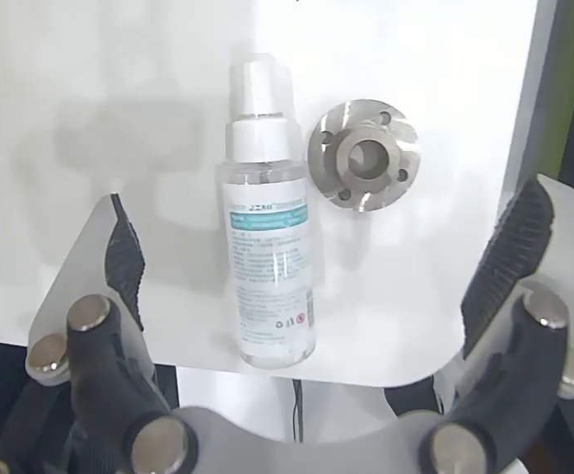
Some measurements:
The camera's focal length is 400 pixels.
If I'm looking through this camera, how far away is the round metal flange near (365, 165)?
18.2cm.

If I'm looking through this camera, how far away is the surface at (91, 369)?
7.4cm.

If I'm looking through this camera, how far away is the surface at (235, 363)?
23.9cm.

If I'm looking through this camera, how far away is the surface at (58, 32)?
19.1cm.

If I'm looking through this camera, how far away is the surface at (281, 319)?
19.3cm.

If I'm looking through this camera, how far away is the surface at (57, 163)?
21.2cm.

